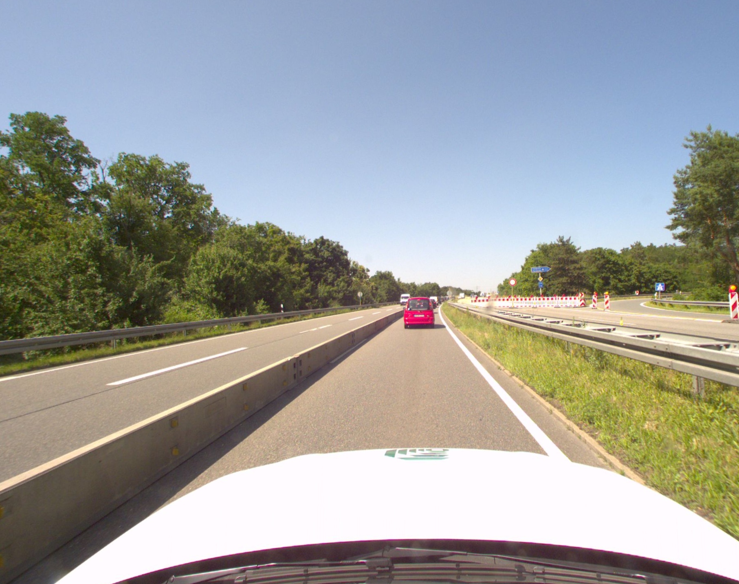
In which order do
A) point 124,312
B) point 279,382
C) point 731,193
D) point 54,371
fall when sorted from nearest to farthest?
1. point 279,382
2. point 54,371
3. point 124,312
4. point 731,193

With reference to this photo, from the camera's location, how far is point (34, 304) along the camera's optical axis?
59.1 ft

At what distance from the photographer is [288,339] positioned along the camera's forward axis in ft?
55.0

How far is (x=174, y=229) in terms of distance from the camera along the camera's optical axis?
39.8 metres

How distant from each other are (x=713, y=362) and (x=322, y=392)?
5.34m

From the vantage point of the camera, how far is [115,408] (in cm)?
627

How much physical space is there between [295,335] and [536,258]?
66.1m

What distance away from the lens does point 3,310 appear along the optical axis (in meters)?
12.9

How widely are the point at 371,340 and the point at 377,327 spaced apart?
16.1 ft

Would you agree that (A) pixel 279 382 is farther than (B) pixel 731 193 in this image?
No

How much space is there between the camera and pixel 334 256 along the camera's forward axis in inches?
2658

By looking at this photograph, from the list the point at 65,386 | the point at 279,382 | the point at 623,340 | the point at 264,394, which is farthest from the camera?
the point at 65,386

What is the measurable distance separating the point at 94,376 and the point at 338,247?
202ft

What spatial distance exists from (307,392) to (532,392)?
12.0 ft

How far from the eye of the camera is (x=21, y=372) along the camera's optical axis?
1017 cm

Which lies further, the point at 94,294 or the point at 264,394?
the point at 94,294

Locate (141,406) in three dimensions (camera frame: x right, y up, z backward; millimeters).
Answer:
(-3408, -1705, -6371)

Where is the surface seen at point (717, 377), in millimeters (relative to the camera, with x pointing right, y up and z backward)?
(3324, -806, -3416)

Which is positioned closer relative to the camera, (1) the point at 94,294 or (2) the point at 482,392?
(2) the point at 482,392

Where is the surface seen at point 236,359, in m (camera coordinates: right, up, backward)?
(-3.54, -1.80, -11.14)

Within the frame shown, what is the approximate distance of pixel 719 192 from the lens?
2687cm

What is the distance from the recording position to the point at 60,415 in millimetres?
6007

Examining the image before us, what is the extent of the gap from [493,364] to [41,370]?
35.4 ft
